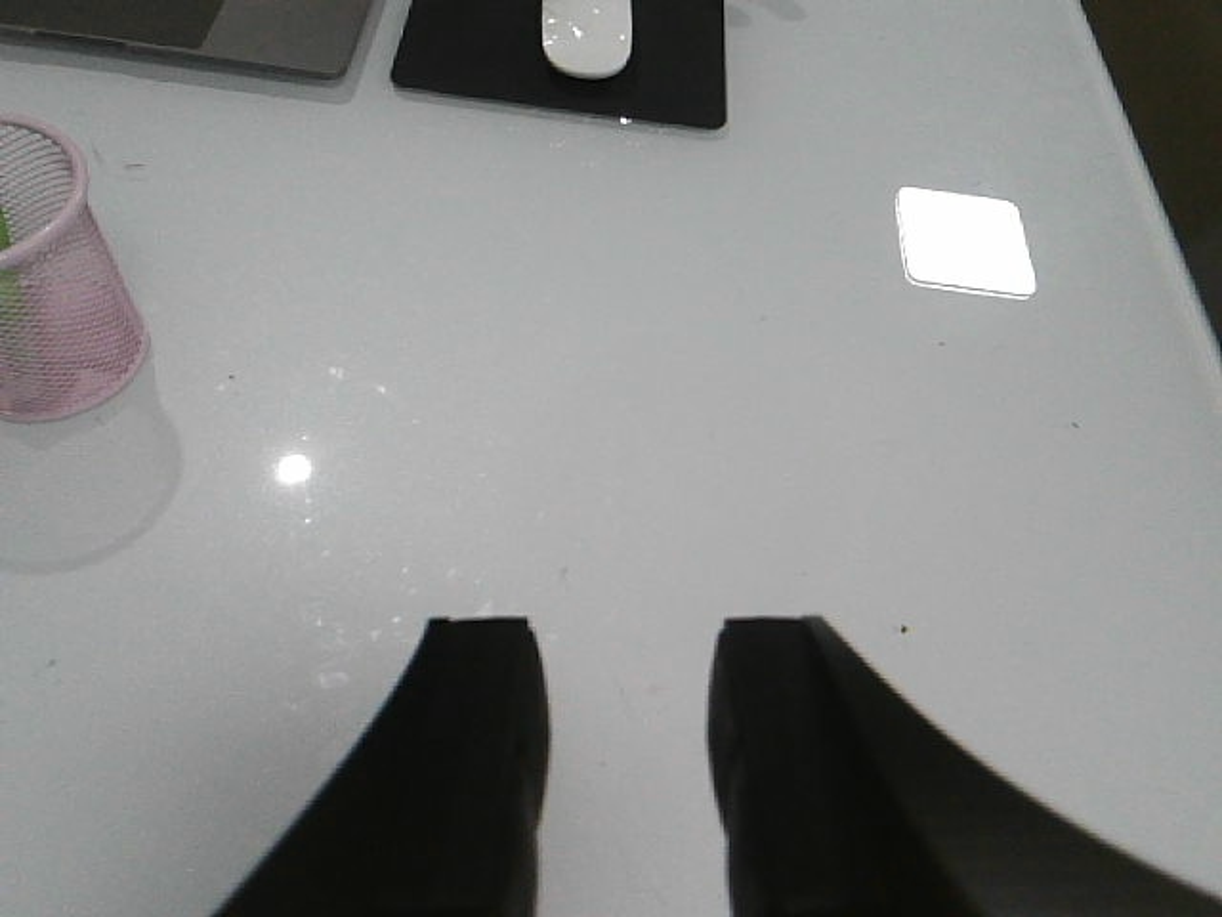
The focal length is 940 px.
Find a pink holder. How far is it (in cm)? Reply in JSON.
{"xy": [73, 339], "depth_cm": 39.5}
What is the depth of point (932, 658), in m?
0.405
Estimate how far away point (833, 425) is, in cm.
46.9
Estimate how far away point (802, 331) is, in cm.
50.2
